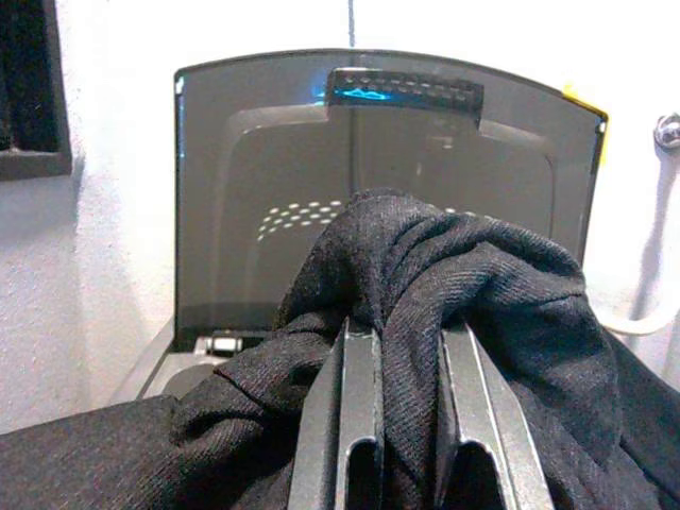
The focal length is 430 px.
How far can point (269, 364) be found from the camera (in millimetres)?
93

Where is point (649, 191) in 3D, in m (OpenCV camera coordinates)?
(0.451, -0.092, 0.630)

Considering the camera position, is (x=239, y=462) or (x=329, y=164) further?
(x=329, y=164)

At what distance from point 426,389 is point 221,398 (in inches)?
1.75

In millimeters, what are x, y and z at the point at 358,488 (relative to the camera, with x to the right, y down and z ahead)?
(2, 36, 67)

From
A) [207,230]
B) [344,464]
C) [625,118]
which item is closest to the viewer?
[344,464]

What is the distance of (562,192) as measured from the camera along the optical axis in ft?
1.350

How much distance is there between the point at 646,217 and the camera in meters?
0.636

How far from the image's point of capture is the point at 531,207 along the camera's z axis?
412mm

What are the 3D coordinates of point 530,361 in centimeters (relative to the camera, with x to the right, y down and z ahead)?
(4.1, 2.4, 9.4)

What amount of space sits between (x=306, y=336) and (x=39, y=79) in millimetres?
482

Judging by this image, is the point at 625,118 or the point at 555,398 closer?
the point at 555,398

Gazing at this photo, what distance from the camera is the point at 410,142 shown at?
1.261 feet

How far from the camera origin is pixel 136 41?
490 millimetres

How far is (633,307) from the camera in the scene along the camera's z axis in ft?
2.167

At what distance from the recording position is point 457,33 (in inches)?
21.11

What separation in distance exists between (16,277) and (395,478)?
0.487 metres

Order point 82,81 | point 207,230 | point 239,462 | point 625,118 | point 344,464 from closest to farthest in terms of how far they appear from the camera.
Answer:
point 344,464 → point 239,462 → point 207,230 → point 82,81 → point 625,118

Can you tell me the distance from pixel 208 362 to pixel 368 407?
32.7 centimetres

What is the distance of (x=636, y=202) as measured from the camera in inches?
24.79

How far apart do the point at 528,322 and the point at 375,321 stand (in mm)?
34

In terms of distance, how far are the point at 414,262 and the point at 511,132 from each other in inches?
13.91
